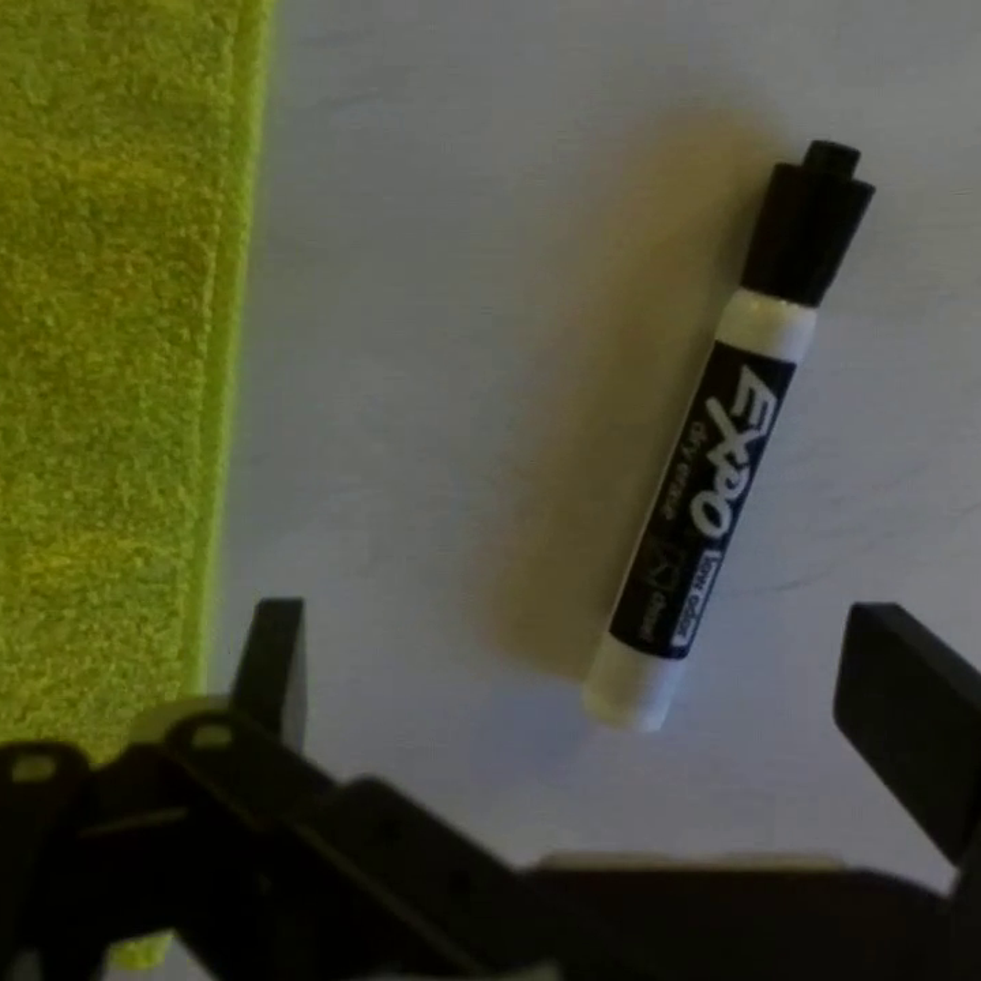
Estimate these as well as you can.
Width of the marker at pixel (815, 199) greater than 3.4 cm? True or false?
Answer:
false
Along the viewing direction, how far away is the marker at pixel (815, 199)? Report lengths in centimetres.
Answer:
about 18.3 cm
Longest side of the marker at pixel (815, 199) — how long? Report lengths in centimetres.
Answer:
about 12.6 cm
